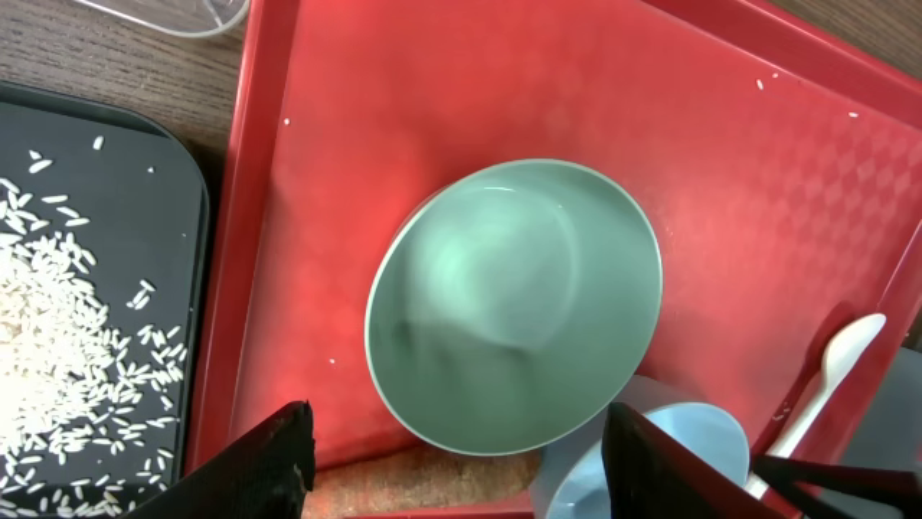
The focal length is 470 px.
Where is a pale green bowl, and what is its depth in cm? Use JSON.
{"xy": [516, 296], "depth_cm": 22.2}
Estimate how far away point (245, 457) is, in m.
0.07
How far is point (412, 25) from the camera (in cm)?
17.5
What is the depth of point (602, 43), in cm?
19.8
